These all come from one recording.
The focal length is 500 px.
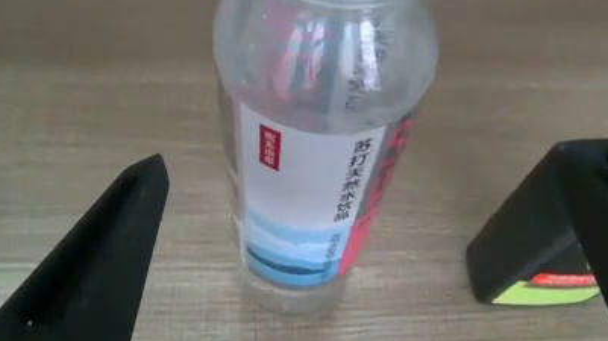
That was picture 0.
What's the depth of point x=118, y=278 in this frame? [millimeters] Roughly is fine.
92
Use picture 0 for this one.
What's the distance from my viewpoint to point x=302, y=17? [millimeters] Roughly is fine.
110
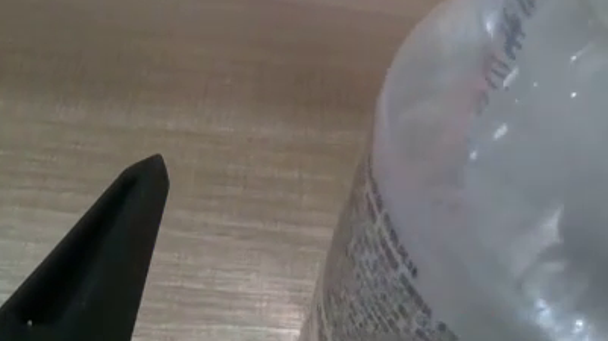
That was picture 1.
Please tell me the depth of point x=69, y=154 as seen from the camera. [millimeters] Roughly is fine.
236
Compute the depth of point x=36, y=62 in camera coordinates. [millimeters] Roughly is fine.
267
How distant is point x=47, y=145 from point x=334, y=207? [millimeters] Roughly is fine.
138
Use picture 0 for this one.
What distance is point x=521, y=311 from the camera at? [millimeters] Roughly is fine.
263
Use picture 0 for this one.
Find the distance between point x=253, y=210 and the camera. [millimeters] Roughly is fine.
166
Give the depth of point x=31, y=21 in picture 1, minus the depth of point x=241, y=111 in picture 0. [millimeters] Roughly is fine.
153
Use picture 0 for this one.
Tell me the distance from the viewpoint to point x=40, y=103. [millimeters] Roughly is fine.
311
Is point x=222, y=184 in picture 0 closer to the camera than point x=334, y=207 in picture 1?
Nope
